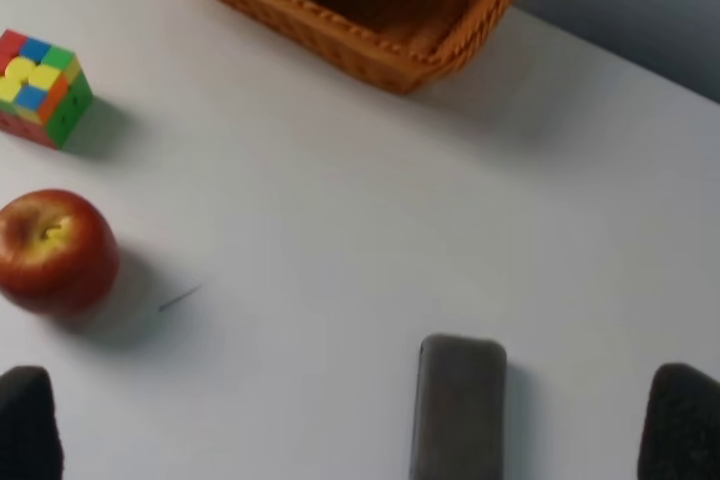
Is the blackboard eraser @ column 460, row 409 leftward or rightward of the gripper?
right
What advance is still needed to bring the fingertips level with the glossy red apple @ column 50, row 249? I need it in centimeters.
approx. 30.1 centimeters
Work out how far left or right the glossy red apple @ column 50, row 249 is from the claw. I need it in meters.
left 0.161 meters
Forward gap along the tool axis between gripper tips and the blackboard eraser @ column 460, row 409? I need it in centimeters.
approx. 26.9 centimeters
